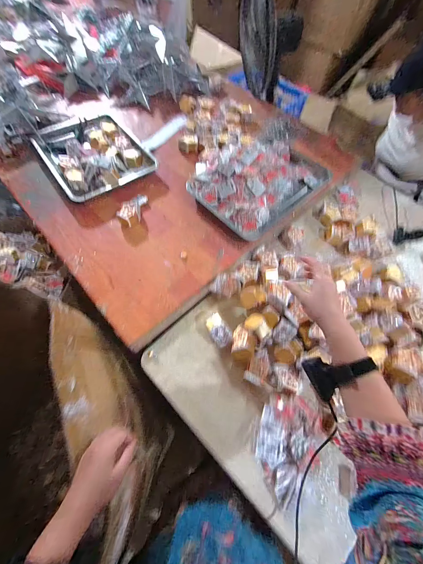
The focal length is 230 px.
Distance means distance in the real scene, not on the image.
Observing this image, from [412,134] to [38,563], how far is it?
1.52 metres

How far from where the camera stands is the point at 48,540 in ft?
1.01

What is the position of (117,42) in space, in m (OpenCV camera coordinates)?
(-0.456, -1.158, 1.127)

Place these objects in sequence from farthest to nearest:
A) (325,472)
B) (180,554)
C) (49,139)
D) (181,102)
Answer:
(181,102), (49,139), (325,472), (180,554)

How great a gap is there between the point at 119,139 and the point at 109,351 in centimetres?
82.2

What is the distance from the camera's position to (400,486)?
10.59 inches

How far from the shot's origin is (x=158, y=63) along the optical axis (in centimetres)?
112.4

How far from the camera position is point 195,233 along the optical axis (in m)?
0.80

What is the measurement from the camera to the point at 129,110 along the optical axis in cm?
110.4

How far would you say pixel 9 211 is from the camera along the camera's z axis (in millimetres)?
1044

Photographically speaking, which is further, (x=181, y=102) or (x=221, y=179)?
(x=181, y=102)

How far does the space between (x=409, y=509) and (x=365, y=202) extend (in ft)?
3.29

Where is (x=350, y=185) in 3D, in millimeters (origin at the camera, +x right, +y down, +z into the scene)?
(580, -404, 976)

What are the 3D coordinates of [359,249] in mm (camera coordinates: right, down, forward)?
(482, -105, 762)

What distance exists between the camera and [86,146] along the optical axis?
994 millimetres

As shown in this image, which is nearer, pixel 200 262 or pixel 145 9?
pixel 200 262

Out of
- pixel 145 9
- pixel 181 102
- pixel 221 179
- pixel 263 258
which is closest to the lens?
pixel 263 258

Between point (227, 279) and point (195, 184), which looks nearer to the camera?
point (227, 279)

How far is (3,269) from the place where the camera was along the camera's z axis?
2.623ft

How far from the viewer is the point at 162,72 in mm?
1129

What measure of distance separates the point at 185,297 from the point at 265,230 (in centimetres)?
37.6

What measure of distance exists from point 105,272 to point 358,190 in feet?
3.37

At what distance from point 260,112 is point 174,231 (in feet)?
2.51
